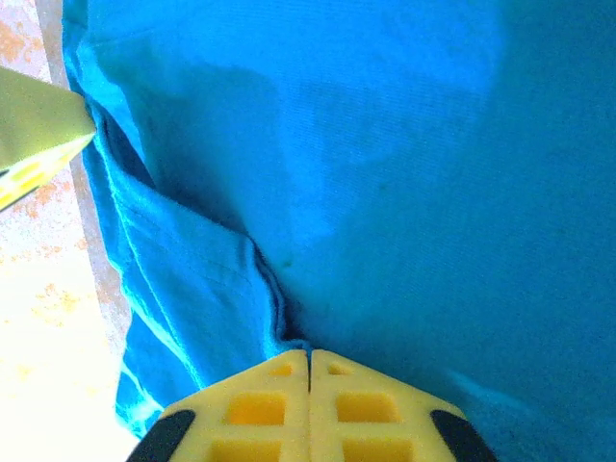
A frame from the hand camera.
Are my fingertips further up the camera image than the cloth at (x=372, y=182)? no
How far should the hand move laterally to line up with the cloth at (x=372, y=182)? 0.5 in right
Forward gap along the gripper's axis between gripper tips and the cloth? roughly 0.2 in
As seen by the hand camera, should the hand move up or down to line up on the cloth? up
